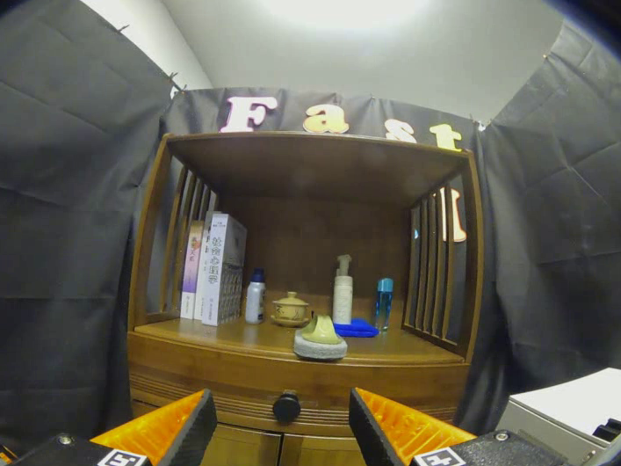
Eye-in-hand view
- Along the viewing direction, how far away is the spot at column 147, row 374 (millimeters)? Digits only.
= 337
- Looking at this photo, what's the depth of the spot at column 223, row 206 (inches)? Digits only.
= 30.5
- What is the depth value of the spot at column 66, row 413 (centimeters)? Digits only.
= 50.2
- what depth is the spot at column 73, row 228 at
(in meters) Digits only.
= 0.737
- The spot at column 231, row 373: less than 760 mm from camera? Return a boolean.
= true
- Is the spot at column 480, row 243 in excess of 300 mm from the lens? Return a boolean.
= true
